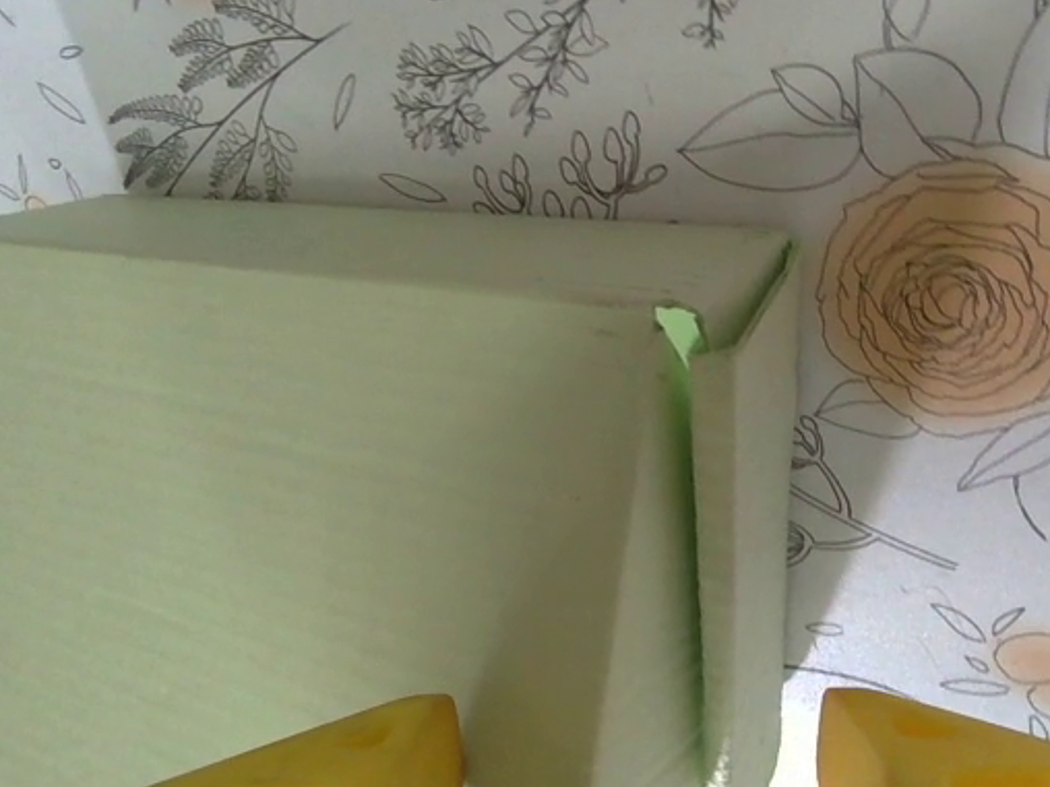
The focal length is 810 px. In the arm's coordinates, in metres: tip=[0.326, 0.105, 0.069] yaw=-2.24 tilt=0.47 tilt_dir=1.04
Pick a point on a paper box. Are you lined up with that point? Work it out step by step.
Paper box: pixel (309, 465)
Spot straight below the gripper: (656, 705)
Gap right in the image ≈ -0.047 m
Gap up in the image ≈ 0.023 m
Image right, in the arm's axes = (cos(yaw), sin(yaw)) = (cos(-2.24), sin(-2.24)) = (-0.620, -0.784)
Image up, in the arm's axes = (-sin(yaw), cos(yaw)) = (0.784, -0.620)
Move = gap right × image right + gap up × image up = -0.047 × (-0.620, -0.784) + 0.023 × (0.784, -0.620) = (0.047, 0.023) m
Goal = tip + move = (0.326, 0.105) + (0.047, 0.023) = (0.373, 0.128) m
Length of the move = √(0.047² + 0.023²) = 0.052 m
Lined up (within 0.02 m)? 0.052 ≥ 0.02, so no
